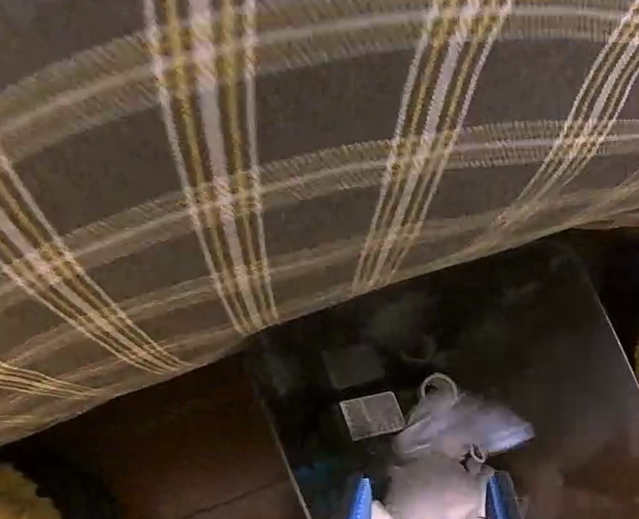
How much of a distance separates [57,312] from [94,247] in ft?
0.083

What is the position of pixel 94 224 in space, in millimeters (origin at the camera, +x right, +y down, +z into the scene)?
(-41, -8, 87)

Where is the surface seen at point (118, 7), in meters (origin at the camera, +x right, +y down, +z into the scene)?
(-0.026, -0.032, 0.054)

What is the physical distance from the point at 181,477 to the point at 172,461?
0.61 inches

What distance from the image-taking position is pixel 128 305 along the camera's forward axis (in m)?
0.116

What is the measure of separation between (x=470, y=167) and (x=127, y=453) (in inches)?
15.08

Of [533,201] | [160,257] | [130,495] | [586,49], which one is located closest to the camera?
[586,49]

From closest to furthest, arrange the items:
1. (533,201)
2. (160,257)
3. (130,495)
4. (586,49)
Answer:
1. (586,49)
2. (160,257)
3. (533,201)
4. (130,495)

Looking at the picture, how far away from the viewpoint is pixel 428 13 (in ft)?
0.226

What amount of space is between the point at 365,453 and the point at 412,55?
33.5 centimetres

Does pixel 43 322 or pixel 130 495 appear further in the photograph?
pixel 130 495

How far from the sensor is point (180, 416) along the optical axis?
0.401 metres

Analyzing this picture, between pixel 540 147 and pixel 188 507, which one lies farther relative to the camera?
pixel 188 507

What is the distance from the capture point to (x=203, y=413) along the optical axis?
403mm

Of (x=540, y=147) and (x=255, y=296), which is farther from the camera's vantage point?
(x=255, y=296)

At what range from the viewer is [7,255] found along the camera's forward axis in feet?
0.271

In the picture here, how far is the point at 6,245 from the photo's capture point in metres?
0.080

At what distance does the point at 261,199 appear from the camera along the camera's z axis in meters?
0.098

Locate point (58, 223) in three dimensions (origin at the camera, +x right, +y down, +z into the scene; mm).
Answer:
(-47, -8, 82)

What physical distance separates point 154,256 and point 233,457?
33.3cm

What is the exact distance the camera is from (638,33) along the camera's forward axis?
3.08 inches

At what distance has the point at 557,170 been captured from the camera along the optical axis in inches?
4.66

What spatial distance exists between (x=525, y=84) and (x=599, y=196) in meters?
0.075
